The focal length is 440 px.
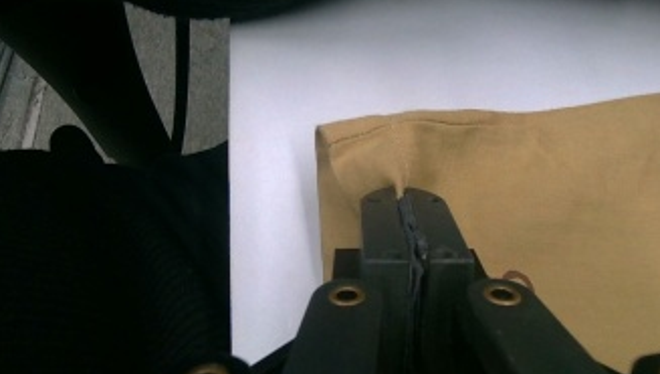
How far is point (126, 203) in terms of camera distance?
0.220 m

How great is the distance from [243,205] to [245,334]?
0.039m

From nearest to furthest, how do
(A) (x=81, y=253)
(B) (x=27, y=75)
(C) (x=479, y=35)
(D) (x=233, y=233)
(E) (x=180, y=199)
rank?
(D) (x=233, y=233) < (C) (x=479, y=35) < (A) (x=81, y=253) < (E) (x=180, y=199) < (B) (x=27, y=75)

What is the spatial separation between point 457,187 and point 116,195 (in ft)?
0.564

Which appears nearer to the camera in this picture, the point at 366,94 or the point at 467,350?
the point at 467,350

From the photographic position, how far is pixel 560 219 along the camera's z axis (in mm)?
117

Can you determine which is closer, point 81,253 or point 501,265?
point 501,265

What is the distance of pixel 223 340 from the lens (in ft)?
0.586

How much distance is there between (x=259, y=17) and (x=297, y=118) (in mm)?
52

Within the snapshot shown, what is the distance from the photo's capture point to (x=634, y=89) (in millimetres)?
141

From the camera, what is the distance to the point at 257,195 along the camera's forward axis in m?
0.141

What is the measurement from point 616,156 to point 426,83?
0.064 meters

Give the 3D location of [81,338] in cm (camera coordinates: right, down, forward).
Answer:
(-8.4, 5.1, 15.4)

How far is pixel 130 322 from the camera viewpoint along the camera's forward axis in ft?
0.562

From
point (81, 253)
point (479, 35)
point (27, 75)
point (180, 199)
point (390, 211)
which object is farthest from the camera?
point (27, 75)

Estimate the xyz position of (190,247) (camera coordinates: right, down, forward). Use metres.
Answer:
(-0.064, 0.028, 0.209)

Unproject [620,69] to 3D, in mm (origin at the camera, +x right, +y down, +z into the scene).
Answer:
(100, -40, 144)

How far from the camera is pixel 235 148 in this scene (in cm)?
15.0

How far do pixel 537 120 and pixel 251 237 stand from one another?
0.096m

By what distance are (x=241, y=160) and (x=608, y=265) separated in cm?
11.3

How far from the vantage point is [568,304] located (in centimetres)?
10.5

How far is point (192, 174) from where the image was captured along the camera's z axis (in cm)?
25.7

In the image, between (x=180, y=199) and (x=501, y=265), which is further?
(x=180, y=199)
